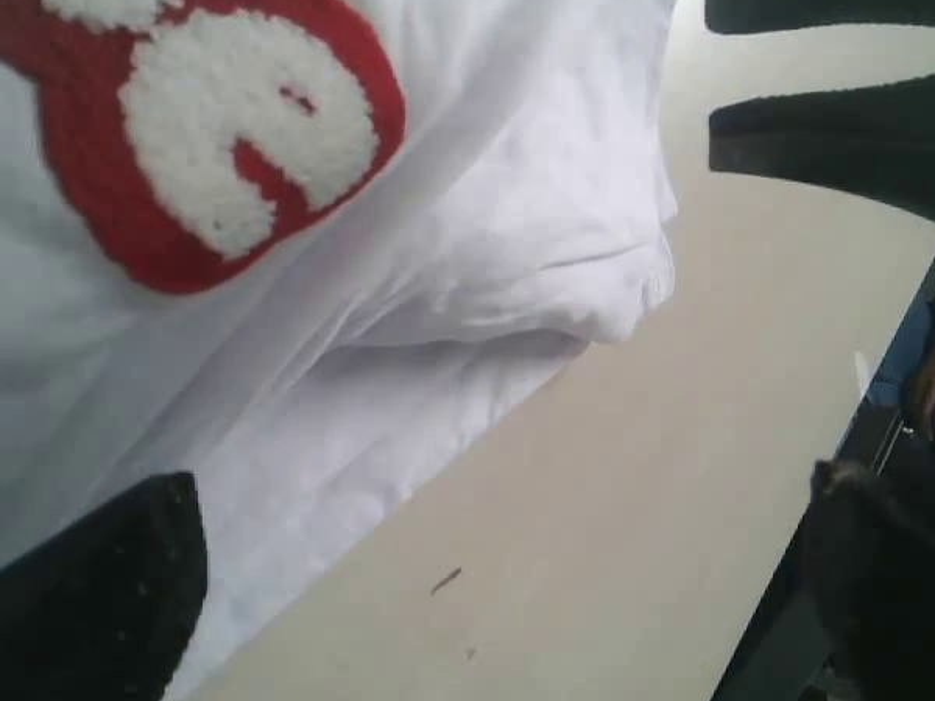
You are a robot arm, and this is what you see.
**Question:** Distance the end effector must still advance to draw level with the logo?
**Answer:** 3.6 cm

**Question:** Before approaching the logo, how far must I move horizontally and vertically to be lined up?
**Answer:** left by 5.2 cm, up by 5.7 cm

